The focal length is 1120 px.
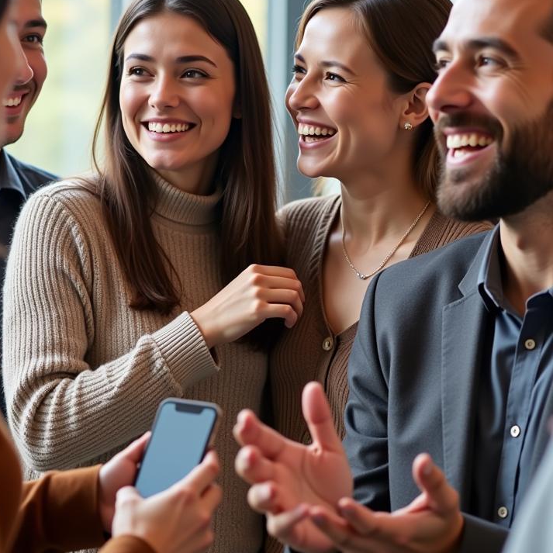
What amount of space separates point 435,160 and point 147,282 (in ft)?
2.41

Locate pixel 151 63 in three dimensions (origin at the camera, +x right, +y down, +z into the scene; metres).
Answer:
(-0.26, -0.45, 2.33)

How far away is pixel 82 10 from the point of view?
388 centimetres

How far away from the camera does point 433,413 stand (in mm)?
1762

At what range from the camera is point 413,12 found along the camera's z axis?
95.9 inches

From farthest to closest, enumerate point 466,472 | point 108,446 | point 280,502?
point 108,446, point 466,472, point 280,502

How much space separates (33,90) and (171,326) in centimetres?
90

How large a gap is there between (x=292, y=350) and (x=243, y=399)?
140 millimetres

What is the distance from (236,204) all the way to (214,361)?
0.42 m

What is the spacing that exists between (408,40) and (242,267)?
24.4 inches

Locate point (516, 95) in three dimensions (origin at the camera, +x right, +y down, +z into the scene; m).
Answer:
(0.38, -0.29, 1.79)

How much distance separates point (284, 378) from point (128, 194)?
0.49 meters

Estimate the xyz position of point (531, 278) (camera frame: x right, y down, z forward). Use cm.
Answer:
(41, 0, 180)

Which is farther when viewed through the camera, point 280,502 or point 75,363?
point 75,363

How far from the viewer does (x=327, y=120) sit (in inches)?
95.7

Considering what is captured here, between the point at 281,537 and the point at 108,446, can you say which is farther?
the point at 108,446

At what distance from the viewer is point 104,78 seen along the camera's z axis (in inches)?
96.0

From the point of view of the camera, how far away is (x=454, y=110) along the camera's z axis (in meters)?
1.83

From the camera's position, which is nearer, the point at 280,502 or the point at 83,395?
the point at 280,502

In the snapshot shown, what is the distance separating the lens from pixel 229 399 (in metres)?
2.23

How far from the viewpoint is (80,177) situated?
7.54 ft

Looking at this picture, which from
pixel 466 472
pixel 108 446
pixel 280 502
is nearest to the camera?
pixel 280 502

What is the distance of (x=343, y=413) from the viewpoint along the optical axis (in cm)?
217
